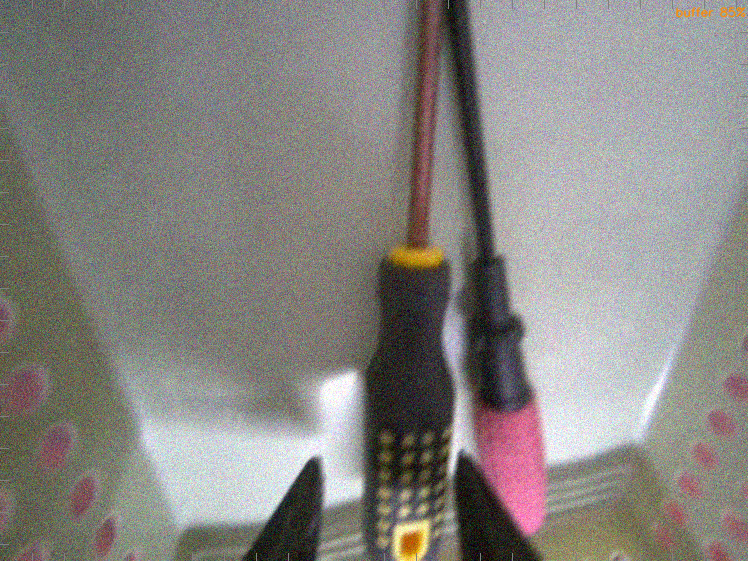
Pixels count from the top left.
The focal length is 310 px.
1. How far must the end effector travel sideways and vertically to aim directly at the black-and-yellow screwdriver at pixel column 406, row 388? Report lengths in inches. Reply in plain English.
The in-plane displacement between the gripper axis and the black-and-yellow screwdriver at pixel column 406, row 388 amounts to 0.1 in to the right and 1.1 in up.
